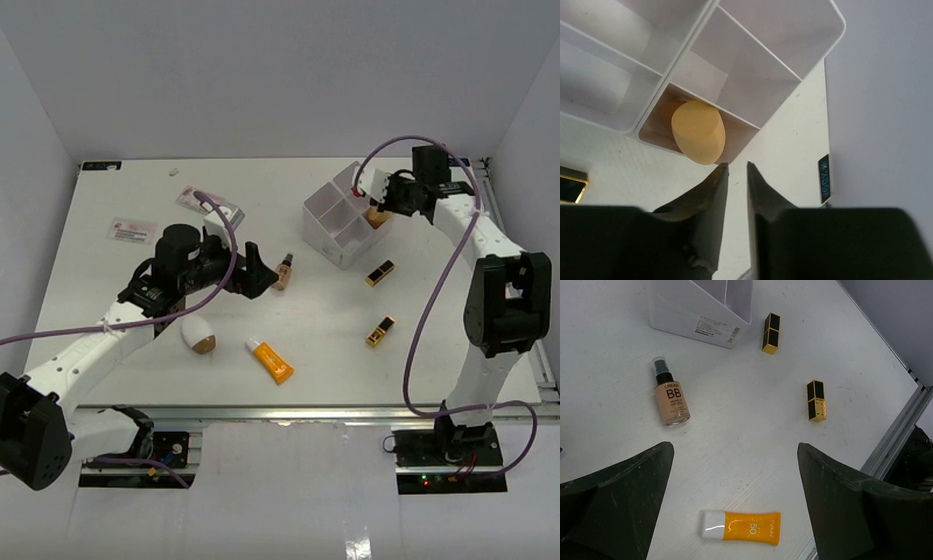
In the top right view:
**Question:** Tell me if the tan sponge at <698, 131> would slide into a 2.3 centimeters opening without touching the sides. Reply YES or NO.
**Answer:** NO

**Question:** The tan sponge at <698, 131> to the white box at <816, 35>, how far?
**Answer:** 12 centimeters

